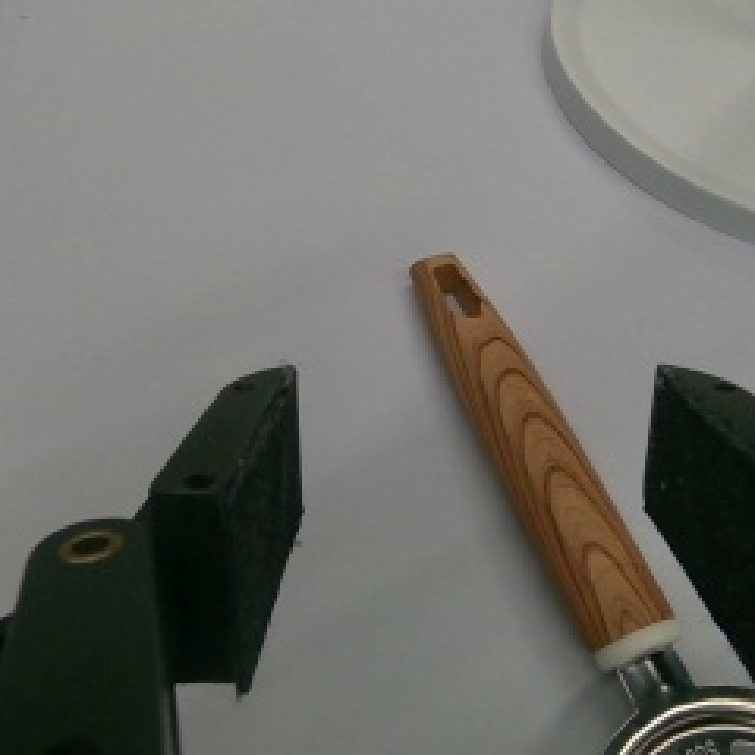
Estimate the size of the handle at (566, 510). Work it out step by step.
Actual size ~ 11.8 cm
Endpoints: (430, 258), (645, 657)
Size in pixels = sqrt((645 - 430)**2 + (657 - 258)**2) = 453 px
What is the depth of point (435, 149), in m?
0.25
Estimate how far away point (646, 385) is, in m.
0.20
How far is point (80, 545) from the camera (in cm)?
6.8
